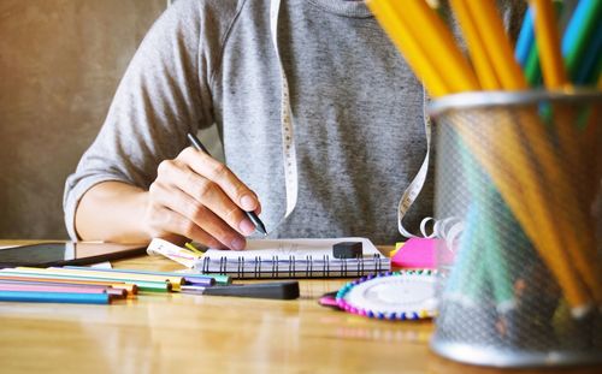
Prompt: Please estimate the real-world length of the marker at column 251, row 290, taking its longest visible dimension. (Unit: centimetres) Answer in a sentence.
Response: The maximum extent of the marker at column 251, row 290 is roughly 9.9 cm.

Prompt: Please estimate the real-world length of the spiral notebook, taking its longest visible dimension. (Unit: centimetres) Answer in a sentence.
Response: The maximum extent of the spiral notebook is roughly 17.8 cm.

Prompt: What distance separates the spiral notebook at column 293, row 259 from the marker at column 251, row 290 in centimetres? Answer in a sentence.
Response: In the real scene, the spiral notebook at column 293, row 259 and the marker at column 251, row 290 are separated by 11.4 cm, point to point.

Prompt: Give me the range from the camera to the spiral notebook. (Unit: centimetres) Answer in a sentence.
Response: Looking through the camera, the spiral notebook is about 110.4 cm away.

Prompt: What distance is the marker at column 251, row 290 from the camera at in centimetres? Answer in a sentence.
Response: The marker at column 251, row 290 lies at roughly 99.7 cm from the camera.

